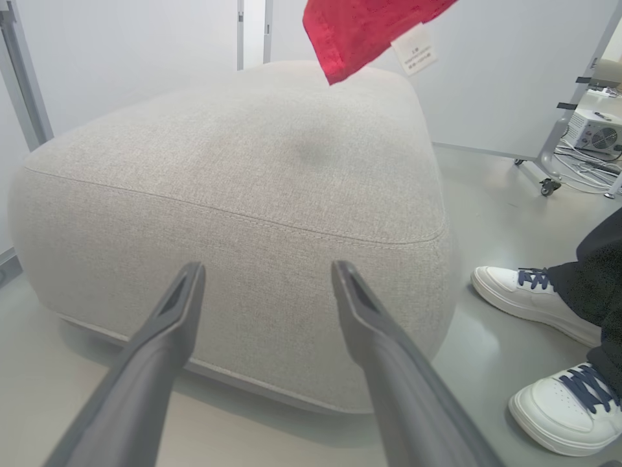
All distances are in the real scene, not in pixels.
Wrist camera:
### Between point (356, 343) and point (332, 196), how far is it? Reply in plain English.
Around 0.229 m.

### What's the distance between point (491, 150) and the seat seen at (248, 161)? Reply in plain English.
They're about 1.316 m apart.

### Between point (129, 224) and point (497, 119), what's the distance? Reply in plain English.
It's about 1.393 m.

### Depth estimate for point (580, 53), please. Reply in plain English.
It's about 1.095 m away.

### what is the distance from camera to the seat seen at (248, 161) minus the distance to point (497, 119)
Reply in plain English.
About -0.953 m.

